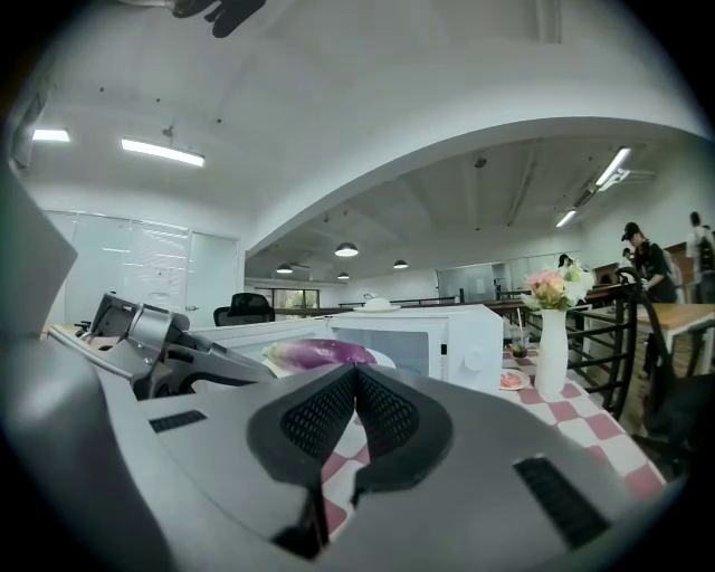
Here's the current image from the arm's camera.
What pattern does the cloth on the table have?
It has a pink and white checkered pattern.
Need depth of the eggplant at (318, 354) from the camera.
About 15.1 cm.
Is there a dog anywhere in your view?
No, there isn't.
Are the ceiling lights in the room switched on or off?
The long ceiling lights are switched on.
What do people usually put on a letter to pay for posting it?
A postage stamp
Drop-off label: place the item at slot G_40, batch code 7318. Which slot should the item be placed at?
G_40
